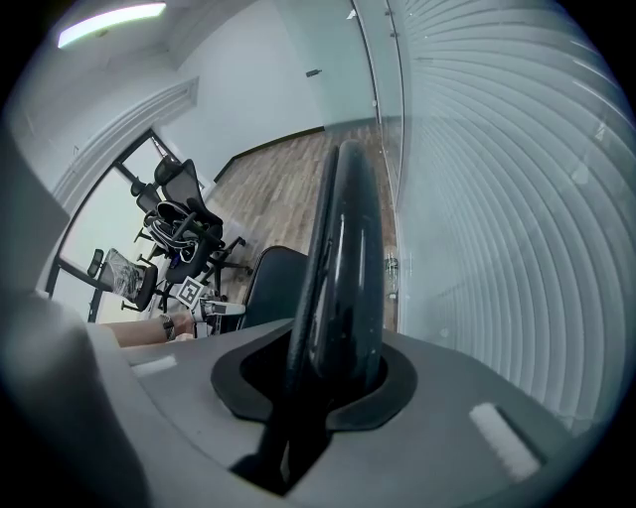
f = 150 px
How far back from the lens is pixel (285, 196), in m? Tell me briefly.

Looks like 1.54 metres.

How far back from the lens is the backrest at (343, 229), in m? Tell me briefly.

Looks like 0.06 metres.

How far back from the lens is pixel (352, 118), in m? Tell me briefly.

Looks like 1.84 metres.

